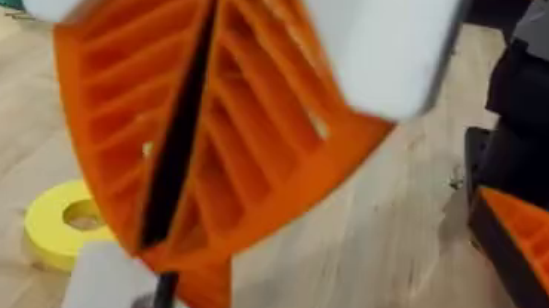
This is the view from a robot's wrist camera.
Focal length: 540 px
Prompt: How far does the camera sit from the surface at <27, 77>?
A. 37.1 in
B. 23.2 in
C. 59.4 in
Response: B

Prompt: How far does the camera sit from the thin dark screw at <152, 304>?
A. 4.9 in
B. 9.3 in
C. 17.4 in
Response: A

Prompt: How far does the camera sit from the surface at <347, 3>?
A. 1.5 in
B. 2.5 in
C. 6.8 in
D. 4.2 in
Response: D

